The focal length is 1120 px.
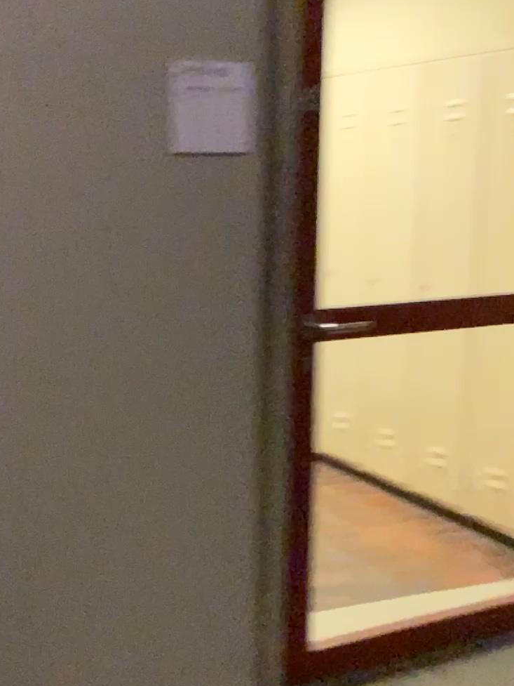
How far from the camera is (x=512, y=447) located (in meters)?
4.40

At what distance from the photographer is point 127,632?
110 inches

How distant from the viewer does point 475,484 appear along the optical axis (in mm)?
4609

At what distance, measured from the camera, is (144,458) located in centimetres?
276

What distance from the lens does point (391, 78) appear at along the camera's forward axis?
494 centimetres

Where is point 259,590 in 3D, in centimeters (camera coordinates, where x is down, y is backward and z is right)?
(66, -298, 1)

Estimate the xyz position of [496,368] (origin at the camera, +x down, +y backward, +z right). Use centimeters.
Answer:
(10, -449, 94)

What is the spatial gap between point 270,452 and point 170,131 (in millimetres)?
852

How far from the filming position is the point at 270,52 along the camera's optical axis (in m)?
2.76

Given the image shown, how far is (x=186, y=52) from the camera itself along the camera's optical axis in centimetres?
267

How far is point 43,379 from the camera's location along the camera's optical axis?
2586 millimetres

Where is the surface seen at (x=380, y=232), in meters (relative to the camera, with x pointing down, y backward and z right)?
(-0.48, -5.04, 0.54)

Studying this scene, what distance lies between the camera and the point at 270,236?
283 centimetres
